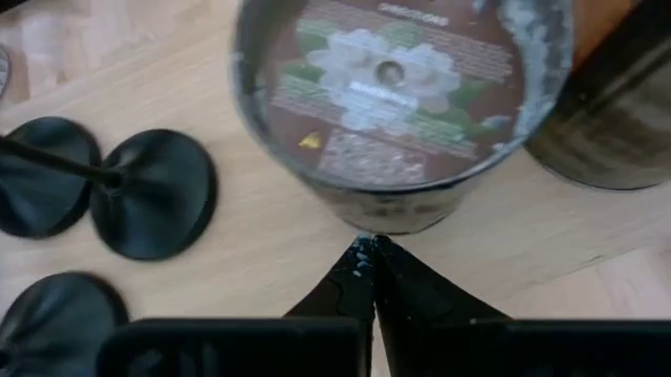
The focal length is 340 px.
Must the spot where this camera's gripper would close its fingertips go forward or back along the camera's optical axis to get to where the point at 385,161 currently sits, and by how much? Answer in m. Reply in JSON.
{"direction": "back", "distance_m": 0.027}

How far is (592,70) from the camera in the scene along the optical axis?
9.9 centimetres

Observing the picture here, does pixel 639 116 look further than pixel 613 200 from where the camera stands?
No

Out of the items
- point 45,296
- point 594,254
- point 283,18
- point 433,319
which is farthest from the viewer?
point 45,296

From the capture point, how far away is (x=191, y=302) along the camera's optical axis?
0.162m

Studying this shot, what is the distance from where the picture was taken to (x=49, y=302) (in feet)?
0.522

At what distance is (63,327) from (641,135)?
23.4 cm

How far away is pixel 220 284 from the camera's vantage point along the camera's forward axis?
0.161 m

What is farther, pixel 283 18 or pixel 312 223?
pixel 312 223

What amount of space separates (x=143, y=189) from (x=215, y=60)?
8.1cm

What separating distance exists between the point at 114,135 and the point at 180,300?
101 mm

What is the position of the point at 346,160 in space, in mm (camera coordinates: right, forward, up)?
(2, 84, 7)

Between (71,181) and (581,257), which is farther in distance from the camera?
(71,181)

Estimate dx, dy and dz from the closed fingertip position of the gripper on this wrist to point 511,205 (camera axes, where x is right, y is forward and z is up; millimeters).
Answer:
(65, 38, 12)

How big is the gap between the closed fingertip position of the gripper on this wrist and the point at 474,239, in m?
0.062

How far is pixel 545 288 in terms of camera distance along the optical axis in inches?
10.51

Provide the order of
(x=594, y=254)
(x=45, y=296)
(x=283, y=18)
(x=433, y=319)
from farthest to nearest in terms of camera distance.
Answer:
(x=45, y=296) > (x=594, y=254) > (x=283, y=18) > (x=433, y=319)

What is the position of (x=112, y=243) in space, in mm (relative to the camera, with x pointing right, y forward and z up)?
(-111, 167, -26)

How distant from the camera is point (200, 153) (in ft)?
0.557

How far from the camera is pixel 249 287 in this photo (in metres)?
0.159

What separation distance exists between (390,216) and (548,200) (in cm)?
8.3

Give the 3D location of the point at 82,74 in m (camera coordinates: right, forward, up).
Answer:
(-0.153, 0.203, 0.070)

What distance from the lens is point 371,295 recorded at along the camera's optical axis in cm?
6.8

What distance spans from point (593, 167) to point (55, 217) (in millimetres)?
247

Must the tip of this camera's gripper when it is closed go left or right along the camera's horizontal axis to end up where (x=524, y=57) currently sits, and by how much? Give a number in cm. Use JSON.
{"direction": "right", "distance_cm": 3.5}

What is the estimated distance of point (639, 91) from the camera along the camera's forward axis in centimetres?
9.1

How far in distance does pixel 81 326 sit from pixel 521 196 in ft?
0.675
